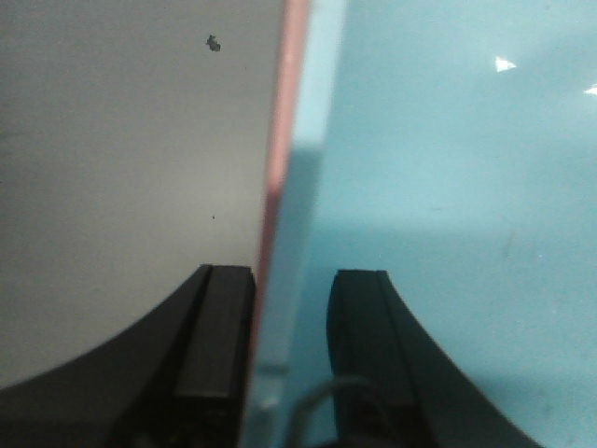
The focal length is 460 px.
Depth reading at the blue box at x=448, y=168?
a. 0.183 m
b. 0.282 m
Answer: a.
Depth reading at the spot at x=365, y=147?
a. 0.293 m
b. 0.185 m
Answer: b.
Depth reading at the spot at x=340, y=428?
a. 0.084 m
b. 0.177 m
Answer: a.
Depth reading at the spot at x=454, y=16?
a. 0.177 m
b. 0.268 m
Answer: a.
